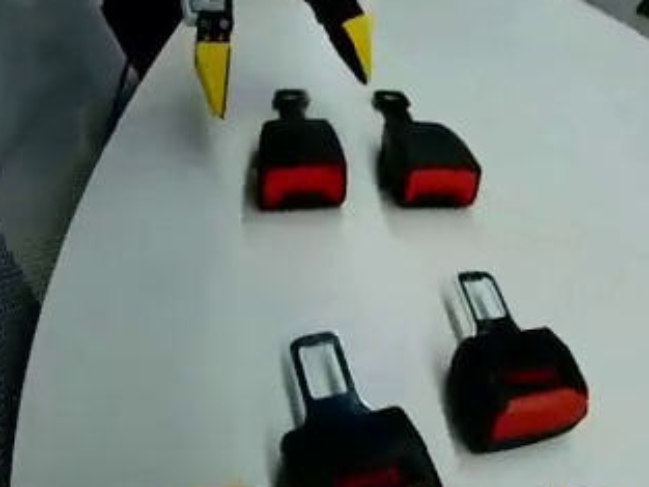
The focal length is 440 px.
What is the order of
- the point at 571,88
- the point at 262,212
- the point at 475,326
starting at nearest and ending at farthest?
the point at 475,326 < the point at 262,212 < the point at 571,88

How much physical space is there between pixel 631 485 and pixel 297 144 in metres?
0.25

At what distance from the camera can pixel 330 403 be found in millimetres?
159

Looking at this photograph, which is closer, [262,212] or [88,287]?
[88,287]

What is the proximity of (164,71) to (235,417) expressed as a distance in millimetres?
361

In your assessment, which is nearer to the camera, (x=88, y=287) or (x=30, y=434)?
(x=30, y=434)

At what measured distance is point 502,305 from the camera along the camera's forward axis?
0.652 feet

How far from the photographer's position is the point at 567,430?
15.3 cm

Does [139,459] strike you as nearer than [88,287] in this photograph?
Yes

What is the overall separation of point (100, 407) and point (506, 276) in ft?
0.71

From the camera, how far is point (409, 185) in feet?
0.82

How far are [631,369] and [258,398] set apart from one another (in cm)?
19.0

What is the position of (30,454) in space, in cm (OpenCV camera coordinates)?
(-13.3, 8.6, 14.4)

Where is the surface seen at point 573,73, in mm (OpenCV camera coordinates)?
(327, -242, 499)

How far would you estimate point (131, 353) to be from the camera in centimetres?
18.5

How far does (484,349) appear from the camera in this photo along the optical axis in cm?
16.7

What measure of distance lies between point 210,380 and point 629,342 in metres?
0.22

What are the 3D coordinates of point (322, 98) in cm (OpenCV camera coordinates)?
(-0.4, -12.3, 36.1)

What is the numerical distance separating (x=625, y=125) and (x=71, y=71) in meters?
0.56

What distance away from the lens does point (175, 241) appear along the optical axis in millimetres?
235

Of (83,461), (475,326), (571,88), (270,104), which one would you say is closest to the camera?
(83,461)

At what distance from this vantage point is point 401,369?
0.18 meters

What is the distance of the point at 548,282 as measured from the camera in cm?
22.5
